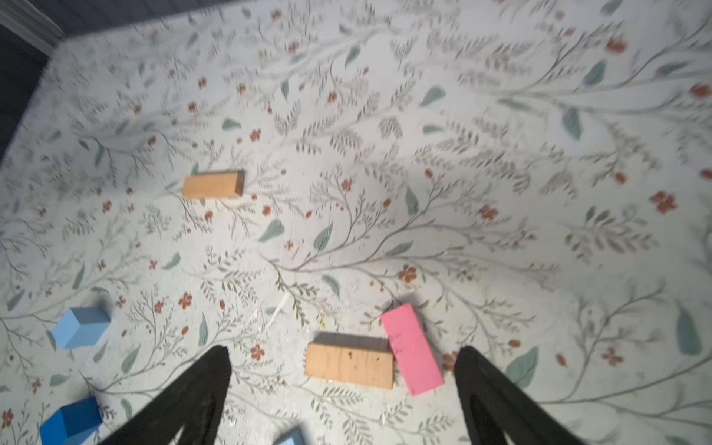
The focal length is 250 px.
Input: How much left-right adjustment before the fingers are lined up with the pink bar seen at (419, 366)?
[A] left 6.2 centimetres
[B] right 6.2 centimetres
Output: B
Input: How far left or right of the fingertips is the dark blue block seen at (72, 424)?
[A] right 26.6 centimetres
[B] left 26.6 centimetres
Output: B
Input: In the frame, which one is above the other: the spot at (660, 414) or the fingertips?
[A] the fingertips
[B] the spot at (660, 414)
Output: A
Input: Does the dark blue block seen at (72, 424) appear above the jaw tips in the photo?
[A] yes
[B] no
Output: B
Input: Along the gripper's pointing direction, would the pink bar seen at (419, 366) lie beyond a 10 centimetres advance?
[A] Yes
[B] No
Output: B
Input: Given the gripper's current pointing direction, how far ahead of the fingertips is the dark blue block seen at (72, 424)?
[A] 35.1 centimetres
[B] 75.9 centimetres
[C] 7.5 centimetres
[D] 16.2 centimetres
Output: C
